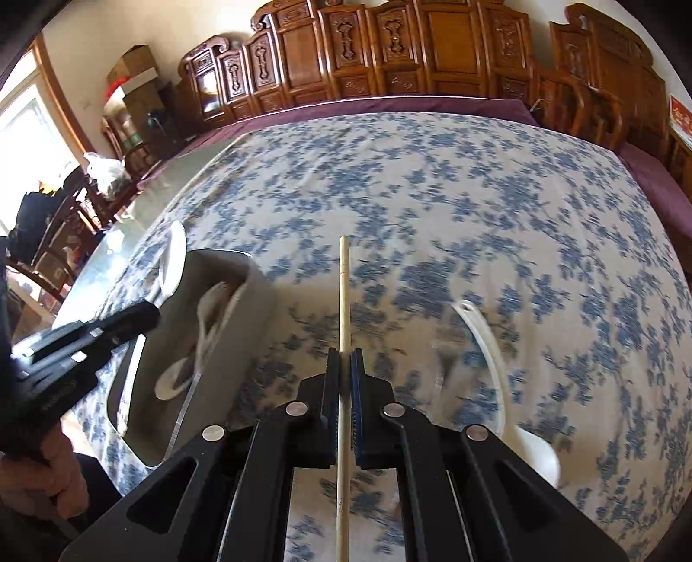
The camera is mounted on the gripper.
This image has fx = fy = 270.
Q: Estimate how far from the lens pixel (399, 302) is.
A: 22.7 cm.
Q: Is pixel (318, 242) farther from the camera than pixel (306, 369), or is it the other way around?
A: Pixel (318, 242).
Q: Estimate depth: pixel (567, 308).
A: 18.0 cm.
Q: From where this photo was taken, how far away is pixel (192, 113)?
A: 131.4 cm.
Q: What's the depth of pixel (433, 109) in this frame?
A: 72.6 cm.
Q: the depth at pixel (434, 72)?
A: 78.5 cm.
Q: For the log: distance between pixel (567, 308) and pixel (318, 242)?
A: 26.8 cm.
